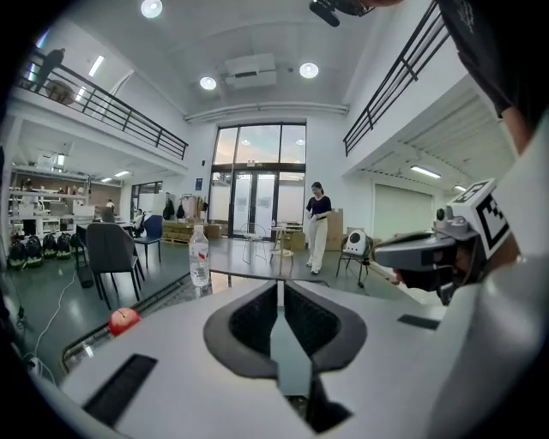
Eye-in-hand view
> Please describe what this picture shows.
A wide-angle view past a gripper's dark jaws shows a clear plastic bottle and a round red object in the foreground, with a person in a dark top and light trousers standing before tall glass doors in a bright, high-ceilinged room.
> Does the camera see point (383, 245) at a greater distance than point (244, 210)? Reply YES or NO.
NO
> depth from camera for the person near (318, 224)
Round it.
233 cm
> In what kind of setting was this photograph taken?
A spacious indoor workspace with high ceilings
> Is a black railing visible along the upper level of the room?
Yes, a black railing runs along the upper level.
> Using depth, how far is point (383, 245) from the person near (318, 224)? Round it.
229 cm
